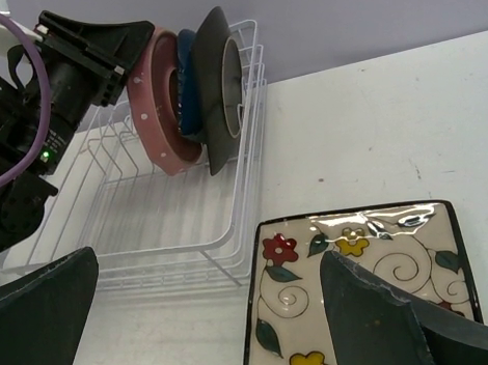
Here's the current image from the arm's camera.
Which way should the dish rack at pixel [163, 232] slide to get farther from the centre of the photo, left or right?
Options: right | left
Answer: left
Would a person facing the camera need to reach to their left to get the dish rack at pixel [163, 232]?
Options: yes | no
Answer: no
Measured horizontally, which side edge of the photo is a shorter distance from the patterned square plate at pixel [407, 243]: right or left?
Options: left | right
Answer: right
